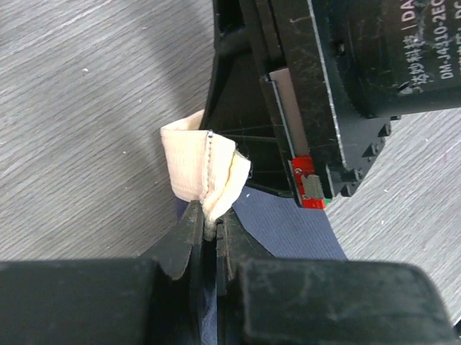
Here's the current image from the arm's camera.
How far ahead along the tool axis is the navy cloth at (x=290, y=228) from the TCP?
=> 0.8 in
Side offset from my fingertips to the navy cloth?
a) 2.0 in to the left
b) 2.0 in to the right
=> b
